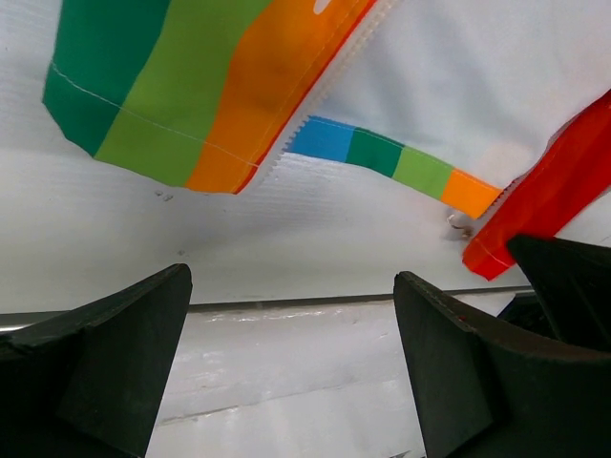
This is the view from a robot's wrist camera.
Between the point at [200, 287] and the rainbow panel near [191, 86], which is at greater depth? Comparing the point at [200, 287] with the rainbow panel near [191, 86], the object at greater depth is the point at [200, 287].
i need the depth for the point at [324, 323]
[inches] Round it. The depth of the point at [324, 323] is 12 in.
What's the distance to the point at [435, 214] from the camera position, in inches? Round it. The depth at the point at [435, 214] is 11 in.
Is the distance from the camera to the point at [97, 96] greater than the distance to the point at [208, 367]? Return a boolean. false
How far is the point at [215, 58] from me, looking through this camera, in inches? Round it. The point at [215, 58] has a depth from the camera of 6 in.
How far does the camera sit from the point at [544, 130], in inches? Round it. The image puts the point at [544, 130] at a depth of 9 in.
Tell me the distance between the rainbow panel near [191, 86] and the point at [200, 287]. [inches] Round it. A straight line from the rainbow panel near [191, 86] to the point at [200, 287] would be 5 in long.
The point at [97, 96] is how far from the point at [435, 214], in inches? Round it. The point at [435, 214] and the point at [97, 96] are 9 in apart.
